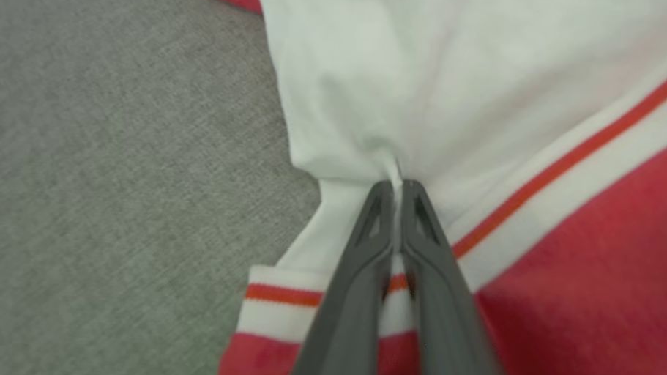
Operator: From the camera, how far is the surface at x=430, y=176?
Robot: Around 9.1 cm
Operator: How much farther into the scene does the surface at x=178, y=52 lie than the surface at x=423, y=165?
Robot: Around 2.8 cm
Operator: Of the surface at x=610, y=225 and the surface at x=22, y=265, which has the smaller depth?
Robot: The surface at x=610, y=225
